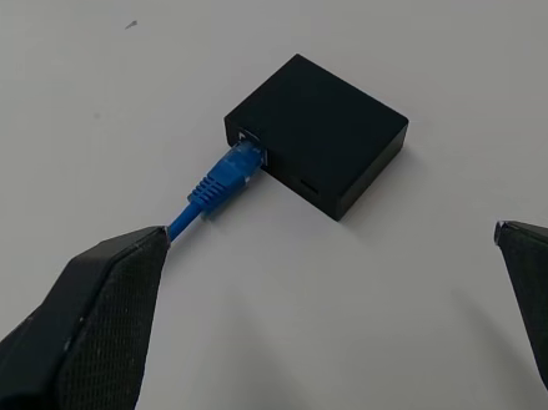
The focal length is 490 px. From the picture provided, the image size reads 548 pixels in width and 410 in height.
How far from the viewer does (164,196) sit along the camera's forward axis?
7.21 inches

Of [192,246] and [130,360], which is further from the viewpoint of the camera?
[192,246]

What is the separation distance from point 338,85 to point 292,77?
0.058ft

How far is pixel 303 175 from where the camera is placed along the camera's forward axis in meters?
0.168

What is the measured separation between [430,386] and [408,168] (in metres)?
0.080

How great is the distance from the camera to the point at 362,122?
0.175 meters

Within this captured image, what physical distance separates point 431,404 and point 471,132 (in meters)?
0.106

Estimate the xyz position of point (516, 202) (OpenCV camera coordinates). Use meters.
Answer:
(0.087, -0.001, 0.175)

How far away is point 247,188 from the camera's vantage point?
0.183 metres

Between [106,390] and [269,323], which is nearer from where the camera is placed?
[106,390]

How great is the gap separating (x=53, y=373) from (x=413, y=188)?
0.148 metres

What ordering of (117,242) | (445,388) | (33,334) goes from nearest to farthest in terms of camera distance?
(33,334) → (117,242) → (445,388)

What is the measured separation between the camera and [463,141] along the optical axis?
0.190 m

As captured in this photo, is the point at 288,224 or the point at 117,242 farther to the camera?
the point at 288,224

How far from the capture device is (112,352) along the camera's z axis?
0.072m

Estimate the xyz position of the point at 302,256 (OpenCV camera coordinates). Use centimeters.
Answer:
(1.0, 1.8, 17.0)

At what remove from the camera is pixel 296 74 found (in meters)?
0.186

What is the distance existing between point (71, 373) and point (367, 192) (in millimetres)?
137

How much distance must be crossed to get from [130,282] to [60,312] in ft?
0.049

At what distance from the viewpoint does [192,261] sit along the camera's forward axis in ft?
0.557

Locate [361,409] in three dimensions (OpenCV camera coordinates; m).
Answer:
(0.025, 0.059, 0.141)

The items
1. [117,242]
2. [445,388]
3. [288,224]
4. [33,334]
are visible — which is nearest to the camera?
[33,334]

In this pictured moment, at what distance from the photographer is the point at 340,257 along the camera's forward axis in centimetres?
16.9
